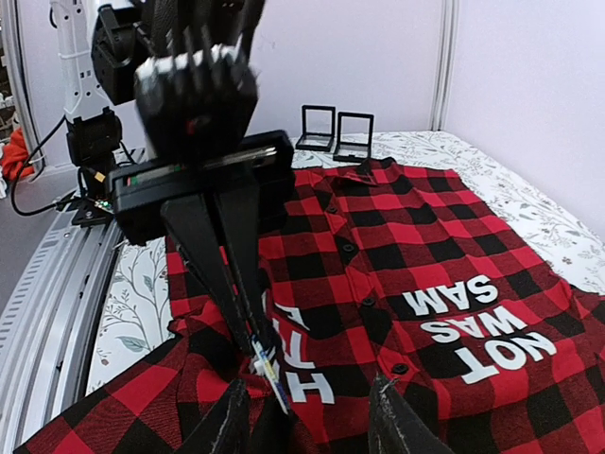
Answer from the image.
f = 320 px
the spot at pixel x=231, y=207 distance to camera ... 14 cm
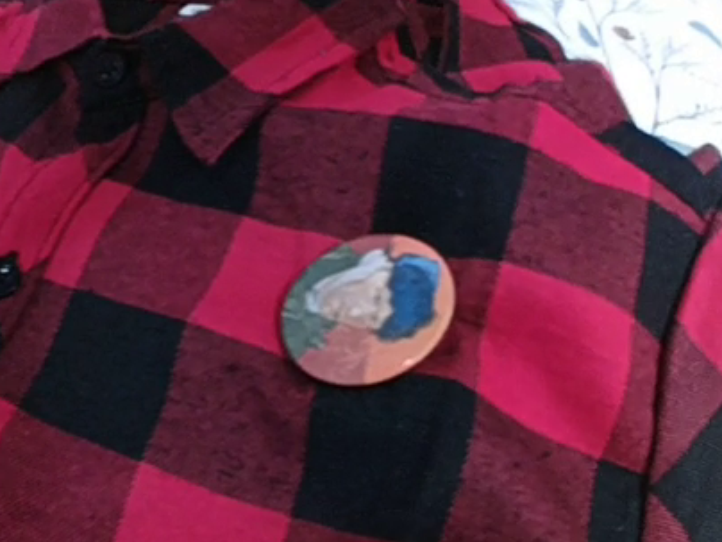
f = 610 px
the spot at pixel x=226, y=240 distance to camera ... 17 cm
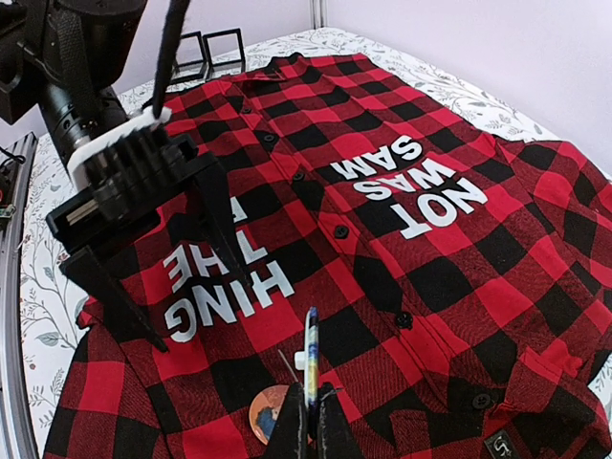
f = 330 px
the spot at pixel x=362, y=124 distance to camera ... 38 cm
